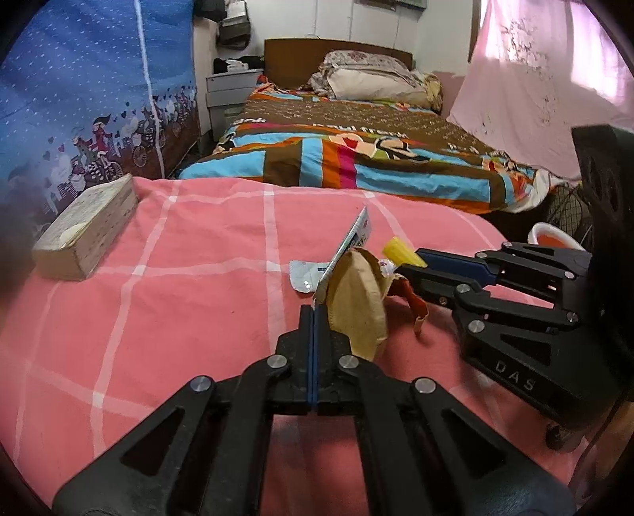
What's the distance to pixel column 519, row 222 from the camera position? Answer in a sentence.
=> The camera is separated from pixel column 519, row 222 by 552 mm.
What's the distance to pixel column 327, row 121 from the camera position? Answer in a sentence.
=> The camera is separated from pixel column 327, row 121 by 942 mm.
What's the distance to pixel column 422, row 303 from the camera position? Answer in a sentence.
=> The camera is separated from pixel column 422, row 303 by 126 mm.
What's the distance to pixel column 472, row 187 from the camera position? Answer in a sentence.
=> The camera is separated from pixel column 472, row 187 by 508 mm.
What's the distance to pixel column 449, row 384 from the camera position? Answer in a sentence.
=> The camera is separated from pixel column 449, row 384 by 100 mm.
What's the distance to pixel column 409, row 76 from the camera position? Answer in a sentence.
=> The camera is separated from pixel column 409, row 76 by 1454 mm.
